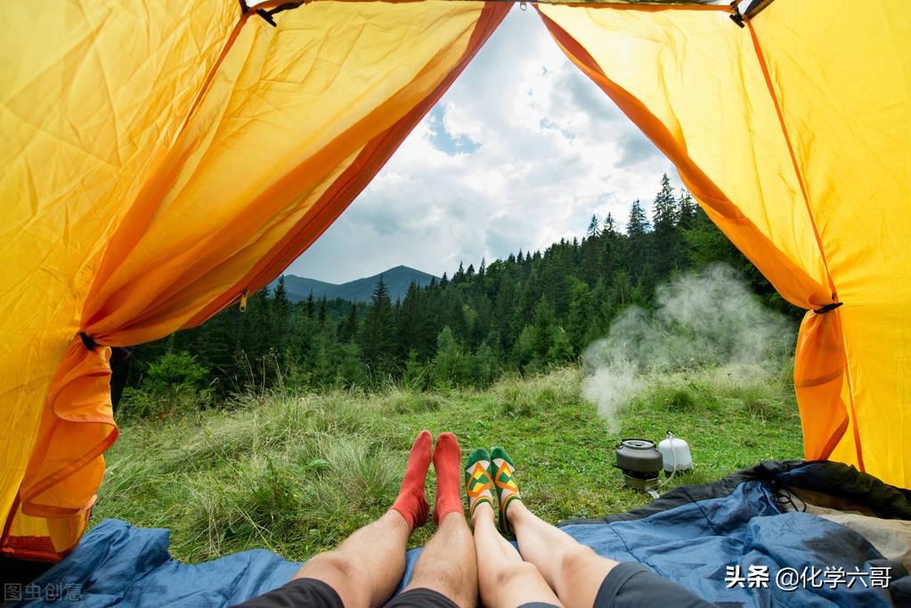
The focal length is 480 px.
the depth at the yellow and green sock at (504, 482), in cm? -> 110.1
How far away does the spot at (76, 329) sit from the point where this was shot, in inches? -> 29.7
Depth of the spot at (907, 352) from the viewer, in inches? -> 34.8
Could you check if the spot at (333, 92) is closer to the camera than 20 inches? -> No.
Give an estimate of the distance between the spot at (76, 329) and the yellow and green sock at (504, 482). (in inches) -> 34.2
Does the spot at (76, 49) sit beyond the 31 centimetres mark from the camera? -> Yes.
